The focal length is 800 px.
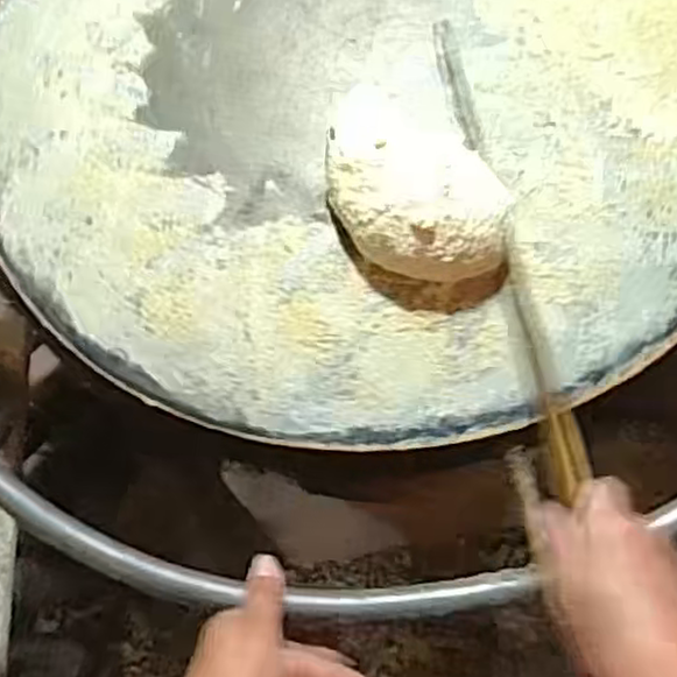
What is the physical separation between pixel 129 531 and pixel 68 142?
0.710 meters

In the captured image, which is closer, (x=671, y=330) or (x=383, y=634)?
(x=671, y=330)

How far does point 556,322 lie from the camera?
51.2 cm

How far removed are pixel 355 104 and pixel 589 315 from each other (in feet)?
0.710

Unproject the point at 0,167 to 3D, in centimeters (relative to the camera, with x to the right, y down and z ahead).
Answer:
(-25.2, -12.9, 59.7)

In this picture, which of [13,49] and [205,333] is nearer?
[205,333]

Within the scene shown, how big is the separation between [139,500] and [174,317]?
2.283ft

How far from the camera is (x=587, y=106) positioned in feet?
1.843

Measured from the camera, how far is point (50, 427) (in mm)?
1330

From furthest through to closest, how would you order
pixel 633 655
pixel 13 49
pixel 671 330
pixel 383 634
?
1. pixel 383 634
2. pixel 13 49
3. pixel 671 330
4. pixel 633 655

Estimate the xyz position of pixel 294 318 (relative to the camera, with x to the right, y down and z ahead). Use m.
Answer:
(-0.029, -0.015, 0.535)

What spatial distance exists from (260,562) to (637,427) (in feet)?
2.366

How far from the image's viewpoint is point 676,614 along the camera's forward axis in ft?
1.332

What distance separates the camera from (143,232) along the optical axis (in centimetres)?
56.8

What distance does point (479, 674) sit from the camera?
4.109 ft

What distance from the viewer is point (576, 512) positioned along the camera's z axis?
0.451 metres

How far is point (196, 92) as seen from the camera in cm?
59.9

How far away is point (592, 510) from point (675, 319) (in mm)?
146

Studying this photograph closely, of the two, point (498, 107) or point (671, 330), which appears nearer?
point (671, 330)

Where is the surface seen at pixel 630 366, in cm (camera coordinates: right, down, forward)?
(18.4, 1.6, 50.2)

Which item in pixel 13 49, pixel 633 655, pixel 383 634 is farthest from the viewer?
pixel 383 634

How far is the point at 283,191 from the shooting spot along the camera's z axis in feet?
1.853

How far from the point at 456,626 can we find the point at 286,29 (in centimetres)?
97.9
